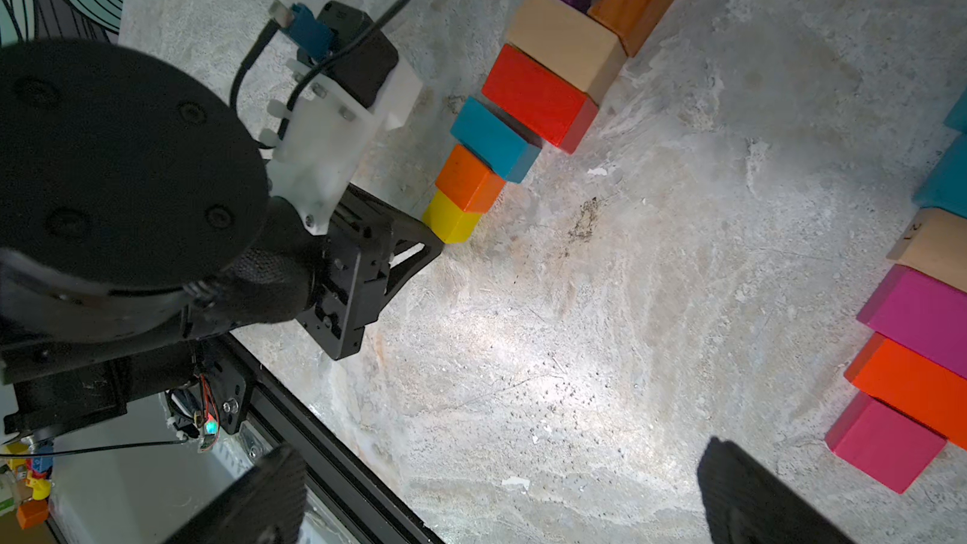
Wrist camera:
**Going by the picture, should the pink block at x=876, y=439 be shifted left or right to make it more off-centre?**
right

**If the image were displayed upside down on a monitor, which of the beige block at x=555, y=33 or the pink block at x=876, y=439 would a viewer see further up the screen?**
the pink block

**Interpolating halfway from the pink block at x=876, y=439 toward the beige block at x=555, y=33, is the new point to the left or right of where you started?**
left

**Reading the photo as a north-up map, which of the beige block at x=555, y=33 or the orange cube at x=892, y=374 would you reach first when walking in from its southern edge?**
the orange cube

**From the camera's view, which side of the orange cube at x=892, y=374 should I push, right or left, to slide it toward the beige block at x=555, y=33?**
right

